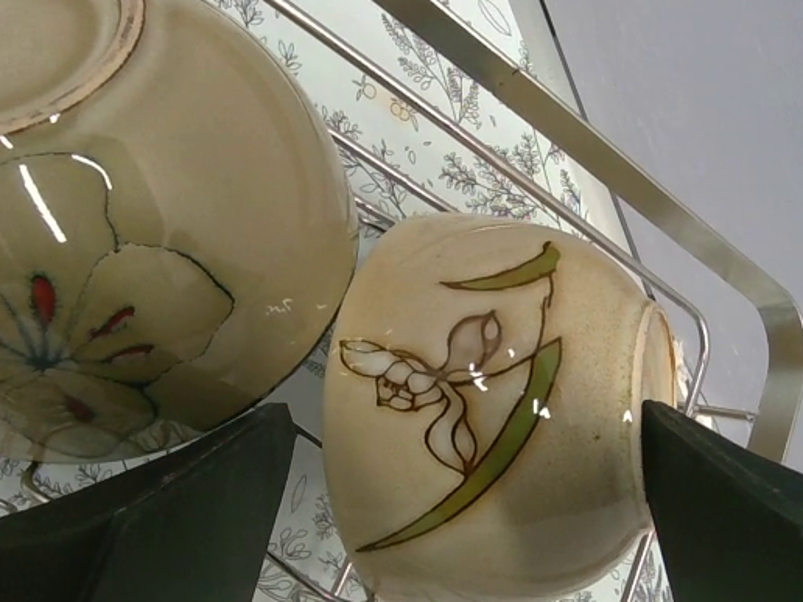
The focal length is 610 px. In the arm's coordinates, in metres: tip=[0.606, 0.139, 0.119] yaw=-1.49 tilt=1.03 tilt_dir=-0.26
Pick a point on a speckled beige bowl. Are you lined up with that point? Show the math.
Speckled beige bowl: at (497, 353)
Going straight down, the gripper lands at: (463, 416)
Offset right in the image ≈ -0.004 m
Offset up in the image ≈ 0.014 m
Image right, in the arm's axes = (cos(yaw), sin(yaw)) = (cos(-1.49), sin(-1.49)) = (0.081, -0.997)
Image up, in the arm's axes = (-sin(yaw), cos(yaw)) = (0.997, 0.081)
Move = offset right × image right + offset up × image up = -0.004 × (0.081, -0.997) + 0.014 × (0.997, 0.081) = (0.014, 0.005) m
New position = tip + move = (0.606, 0.139) + (0.014, 0.005) = (0.620, 0.144) m
Distance to move = √(0.014² + 0.005²) = 0.015 m
Lined up (within 0.02 m)? 0.015 < 0.02, so yes
